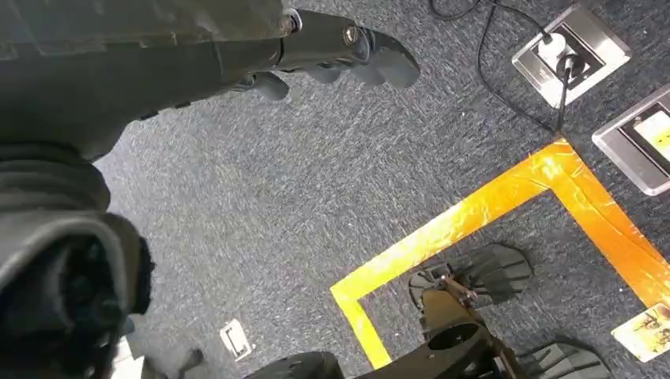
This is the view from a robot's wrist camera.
### Does pixel <351, 362> lie farther from the camera than pixel <166, 192>?
No.

### What's the z-distance of pixel <372, 309> from the camera, in cm?
76.7 cm.

### I'd like the distance from the camera to pixel <186, 195>. (Unit: cm)
114.1 cm.

### Tell me: pixel <453, 149> or pixel <295, 146>, which is nearer the camera?
Pixel <453, 149>.

### Range to pixel <246, 243>, in cm?
99.2 cm.

### What's the distance between pixel <372, 309> and pixel <295, 146>, in cm?
43.2 cm.

